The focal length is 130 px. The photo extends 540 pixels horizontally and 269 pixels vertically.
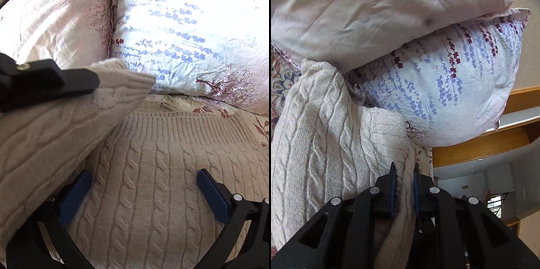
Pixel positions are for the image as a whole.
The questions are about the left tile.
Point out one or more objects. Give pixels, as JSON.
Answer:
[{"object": "cream cable-knit sweater", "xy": [155, 186]}]

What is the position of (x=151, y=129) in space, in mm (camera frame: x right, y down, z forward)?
(20, -6, 150)

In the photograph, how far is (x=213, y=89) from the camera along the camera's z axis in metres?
0.17

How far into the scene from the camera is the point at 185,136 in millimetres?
142

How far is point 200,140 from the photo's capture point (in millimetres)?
136

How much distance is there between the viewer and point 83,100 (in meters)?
0.06

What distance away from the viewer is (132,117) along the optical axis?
16.9cm

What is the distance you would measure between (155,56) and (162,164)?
139mm

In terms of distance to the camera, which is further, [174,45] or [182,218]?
[174,45]

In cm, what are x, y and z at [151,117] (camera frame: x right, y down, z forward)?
(2.3, -2.3, 16.8)

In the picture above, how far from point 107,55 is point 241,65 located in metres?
0.20

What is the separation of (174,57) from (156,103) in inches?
2.94

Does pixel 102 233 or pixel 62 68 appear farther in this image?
pixel 62 68

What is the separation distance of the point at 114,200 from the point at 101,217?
0.02 meters

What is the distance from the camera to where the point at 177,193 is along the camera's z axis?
0.307ft

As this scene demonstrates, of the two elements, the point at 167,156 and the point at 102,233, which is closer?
the point at 102,233

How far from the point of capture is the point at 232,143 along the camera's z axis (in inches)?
5.18

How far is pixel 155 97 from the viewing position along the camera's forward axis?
0.20 m
